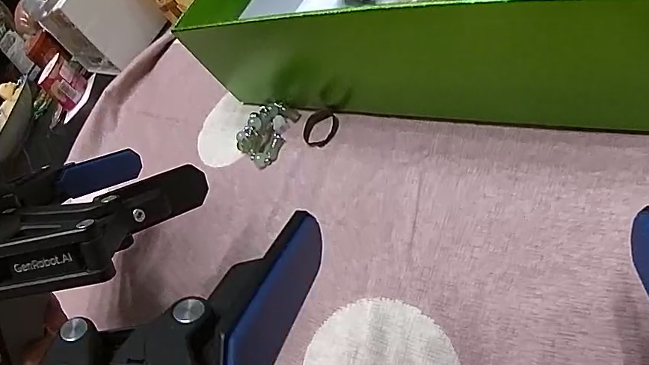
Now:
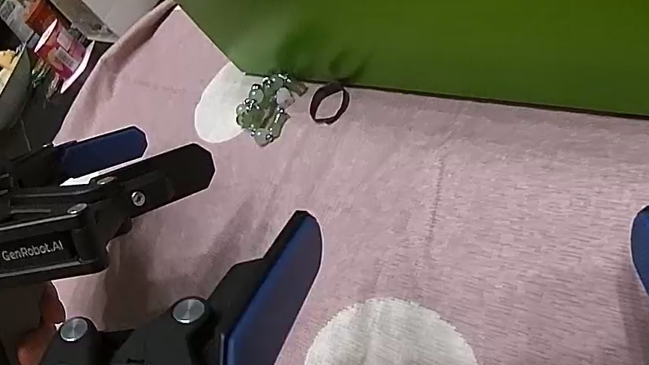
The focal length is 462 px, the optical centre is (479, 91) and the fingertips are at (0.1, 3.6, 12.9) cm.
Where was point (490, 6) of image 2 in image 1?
[454, 39]
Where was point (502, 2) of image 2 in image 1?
[470, 35]
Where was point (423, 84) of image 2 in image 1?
[403, 109]
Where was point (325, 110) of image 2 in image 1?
[317, 134]
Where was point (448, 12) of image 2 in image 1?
[419, 45]
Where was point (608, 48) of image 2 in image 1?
[558, 71]
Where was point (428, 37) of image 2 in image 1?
[404, 67]
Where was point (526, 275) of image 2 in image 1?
[494, 273]
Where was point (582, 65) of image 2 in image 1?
[537, 86]
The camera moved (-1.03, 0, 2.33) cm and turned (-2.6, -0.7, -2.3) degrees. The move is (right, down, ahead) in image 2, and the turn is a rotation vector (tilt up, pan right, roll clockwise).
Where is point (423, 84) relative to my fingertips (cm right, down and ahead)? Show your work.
Match in image 1: (403, 109)
Lens distortion: too large to triangulate
Estimated depth ≈ 19.7 cm
Right of the camera = (x - centre x) × depth / focal length = (423 - 479) × 19.7 / 462 = -2.4 cm
Down from the camera = (y - centre y) × depth / focal length = (84 - 91) × 19.7 / 462 = -0.3 cm
From the fingertips = (right, down, depth) - fingertips = (-2.4, -0.3, 19.7) - (0.1, 3.6, 12.9) = (-2.5, -3.9, 6.8) cm
If I closed now, would that point be between the fingertips? no
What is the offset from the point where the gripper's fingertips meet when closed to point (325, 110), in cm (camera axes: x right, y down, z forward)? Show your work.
Match in image 1: (317, 134)
Lens distortion: small
With the camera's turn undone = (317, 134) rotated by (2.6, 0.7, 2.3) degrees = (323, 106)
Parallax in y = 106 - 110 = -4 px, too small to triangulate
Estimated depth ≈ 22.0 cm
Right of the camera ≈ -7.7 cm
Down from the camera ≈ 0.9 cm
From the fingertips = (right, down, depth) - fingertips = (-7.7, 0.9, 22.0) - (0.1, 3.6, 12.9) = (-7.8, -2.7, 9.1) cm
If I closed now, would that point be between the fingertips? no
